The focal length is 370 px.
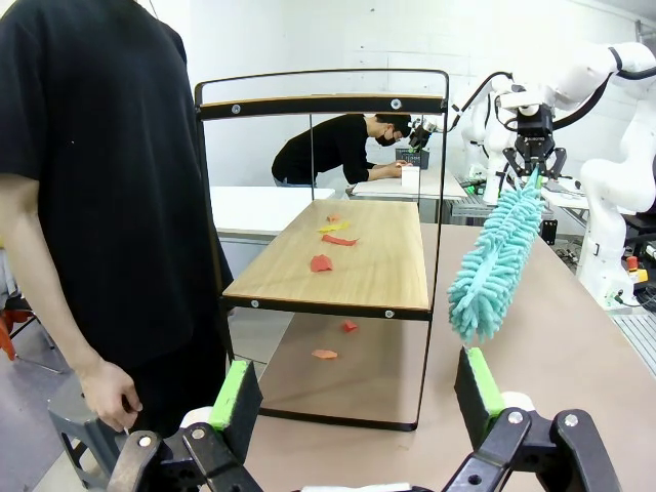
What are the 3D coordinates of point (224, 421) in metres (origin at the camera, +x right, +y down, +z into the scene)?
(-0.031, 0.051, 0.101)

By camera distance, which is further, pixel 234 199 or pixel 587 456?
pixel 234 199

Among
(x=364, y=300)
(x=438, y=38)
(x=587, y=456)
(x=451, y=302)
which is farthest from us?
(x=438, y=38)

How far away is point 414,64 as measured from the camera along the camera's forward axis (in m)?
3.077

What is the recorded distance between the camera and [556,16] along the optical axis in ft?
8.574

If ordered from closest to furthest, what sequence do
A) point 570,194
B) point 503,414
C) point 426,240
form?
point 503,414 → point 426,240 → point 570,194

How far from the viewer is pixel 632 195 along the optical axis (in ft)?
2.259

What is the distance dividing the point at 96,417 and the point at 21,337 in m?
1.637

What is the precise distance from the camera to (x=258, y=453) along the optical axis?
34.9cm

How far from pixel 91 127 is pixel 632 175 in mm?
1091

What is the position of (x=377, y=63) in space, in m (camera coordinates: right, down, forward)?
(0.457, -1.754, 3.134)

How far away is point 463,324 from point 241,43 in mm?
2680

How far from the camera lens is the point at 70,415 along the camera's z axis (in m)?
0.841

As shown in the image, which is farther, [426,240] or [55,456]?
[55,456]

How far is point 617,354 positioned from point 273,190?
4.574 ft

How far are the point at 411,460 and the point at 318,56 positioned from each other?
352.6 centimetres

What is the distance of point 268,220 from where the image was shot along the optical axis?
1.160 m

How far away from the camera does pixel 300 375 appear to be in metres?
0.473

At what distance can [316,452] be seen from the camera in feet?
1.159

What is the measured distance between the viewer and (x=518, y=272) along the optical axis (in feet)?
1.429

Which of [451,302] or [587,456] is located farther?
[451,302]

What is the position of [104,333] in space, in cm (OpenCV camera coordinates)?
(-30.8, 11.2, 43.7)

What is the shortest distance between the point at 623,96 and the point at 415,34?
2.319 metres
